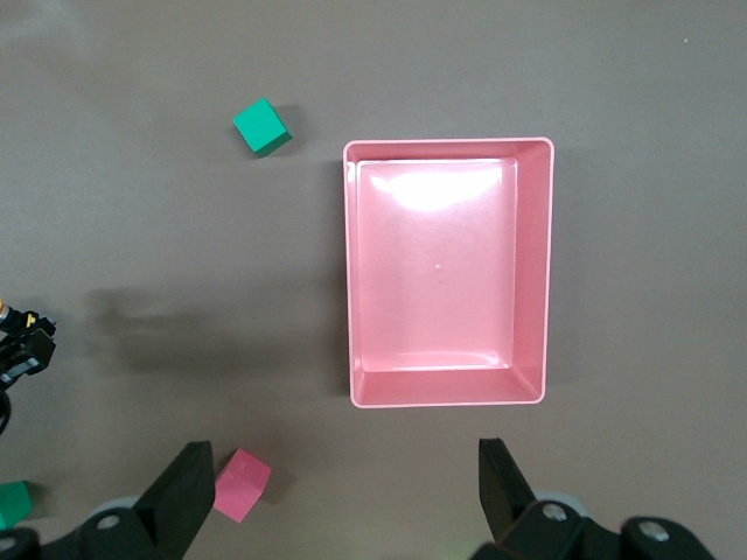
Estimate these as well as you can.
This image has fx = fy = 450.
Getting the pink tray at (447,216) to the green cube at (260,125) means moving it which way on screen, right or left?
=> left
Picture-wise, is the green cube at (260,125) up or down from the pink tray at (447,216)?
=> up
Does the green cube at (260,125) have a width smaller than 26 mm? Answer yes or no.
=> No
